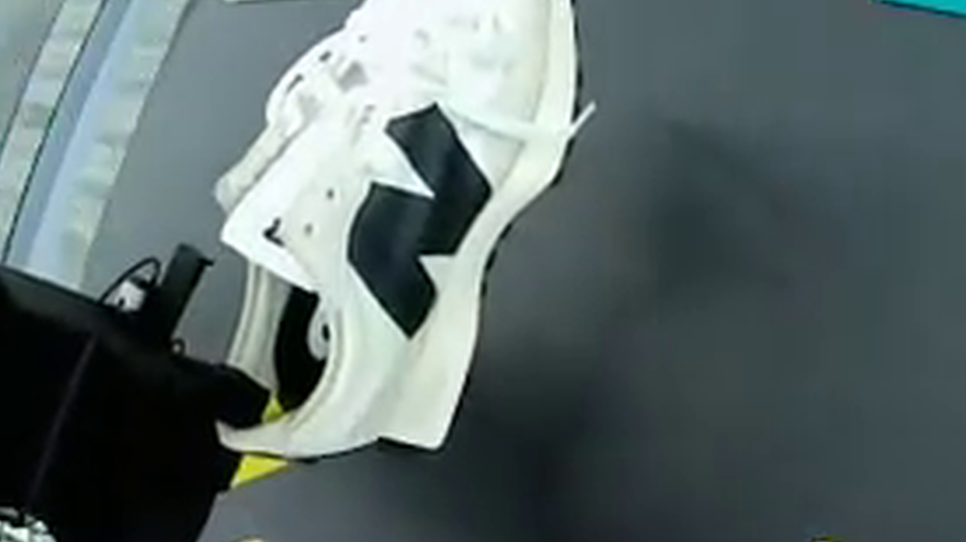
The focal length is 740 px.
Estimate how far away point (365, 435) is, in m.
0.345
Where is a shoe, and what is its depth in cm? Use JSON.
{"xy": [414, 131], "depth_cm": 30.1}
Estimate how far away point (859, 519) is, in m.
0.404
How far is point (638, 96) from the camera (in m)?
0.540
